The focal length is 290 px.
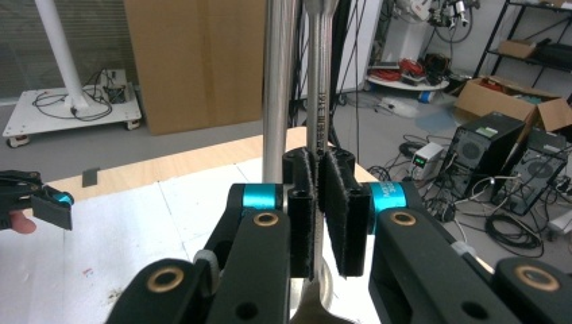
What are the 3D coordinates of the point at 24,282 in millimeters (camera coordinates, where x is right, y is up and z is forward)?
(-273, -127, 306)

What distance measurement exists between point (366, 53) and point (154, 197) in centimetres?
225.2

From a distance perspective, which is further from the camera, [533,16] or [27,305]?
[533,16]

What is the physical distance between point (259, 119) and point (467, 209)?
1.356 m

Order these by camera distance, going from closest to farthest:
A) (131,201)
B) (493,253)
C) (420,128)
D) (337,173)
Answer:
(337,173)
(131,201)
(493,253)
(420,128)

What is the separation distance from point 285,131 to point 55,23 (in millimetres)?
1897

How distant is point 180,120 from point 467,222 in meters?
1.668

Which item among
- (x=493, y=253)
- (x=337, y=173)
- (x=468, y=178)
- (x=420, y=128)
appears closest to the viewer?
(x=337, y=173)

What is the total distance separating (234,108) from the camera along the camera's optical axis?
1.920m

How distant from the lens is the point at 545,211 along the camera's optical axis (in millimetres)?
1467

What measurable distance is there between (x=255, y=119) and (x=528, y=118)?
5.878 ft

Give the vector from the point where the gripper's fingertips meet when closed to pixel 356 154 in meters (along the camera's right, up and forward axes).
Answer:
(0.434, 0.051, 1.719)

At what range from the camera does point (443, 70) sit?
277.8 centimetres

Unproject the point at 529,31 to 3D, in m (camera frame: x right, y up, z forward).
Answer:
(2.042, 1.089, 2.442)

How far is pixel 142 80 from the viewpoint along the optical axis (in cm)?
160.5

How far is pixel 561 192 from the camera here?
61.76 inches

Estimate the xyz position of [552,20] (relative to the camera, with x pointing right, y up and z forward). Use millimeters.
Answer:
(2110, 1114, 2315)

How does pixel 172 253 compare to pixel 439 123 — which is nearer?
pixel 172 253

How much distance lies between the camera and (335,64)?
1.315 meters

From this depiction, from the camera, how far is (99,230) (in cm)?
36.9

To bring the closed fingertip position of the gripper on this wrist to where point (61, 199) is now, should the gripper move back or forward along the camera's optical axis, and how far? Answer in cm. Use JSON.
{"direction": "forward", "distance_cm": 14.9}

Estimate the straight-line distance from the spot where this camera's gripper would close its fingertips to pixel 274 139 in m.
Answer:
0.122

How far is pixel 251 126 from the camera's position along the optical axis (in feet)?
6.547

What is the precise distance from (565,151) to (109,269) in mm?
1697

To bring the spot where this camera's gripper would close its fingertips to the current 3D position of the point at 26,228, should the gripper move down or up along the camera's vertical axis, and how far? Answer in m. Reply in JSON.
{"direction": "down", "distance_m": 0.054}

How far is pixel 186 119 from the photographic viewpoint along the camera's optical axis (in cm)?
182.5
